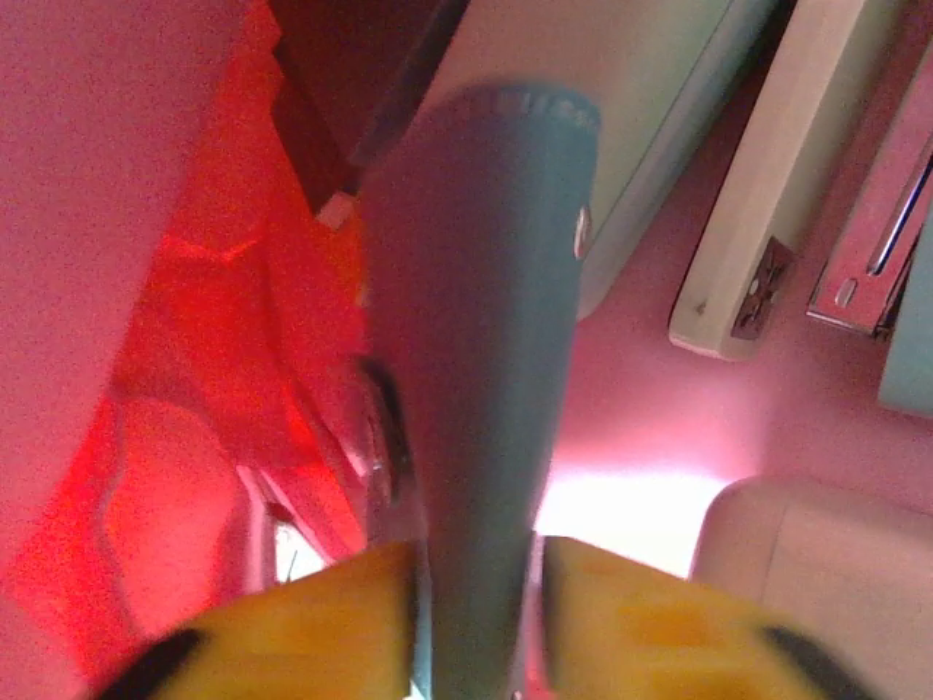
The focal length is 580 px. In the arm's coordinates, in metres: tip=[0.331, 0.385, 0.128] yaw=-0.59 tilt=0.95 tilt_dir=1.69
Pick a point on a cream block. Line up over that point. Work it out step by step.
Cream block: at (758, 190)
Spot straight below the gripper: (478, 568)
Error right in the image ≈ 0.036 m
Error up in the image ≈ 0.072 m
Image right, in the arm's axes = (cos(yaw), sin(yaw)) = (cos(-0.59), sin(-0.59)) = (0.831, -0.556)
Image up, in the arm's axes = (-sin(yaw), cos(yaw)) = (0.556, 0.831)
Move = error right · image right + error up · image up = 0.036 · (0.831, -0.556) + 0.072 · (0.556, 0.831) = (0.070, 0.040) m
Target = tip + move = (0.331, 0.385) + (0.070, 0.040) = (0.401, 0.425) m
Distance to move = √(0.070² + 0.040²) = 0.081 m
Lined up before the move (within 0.02 m)? 0.081 ≥ 0.02, so no
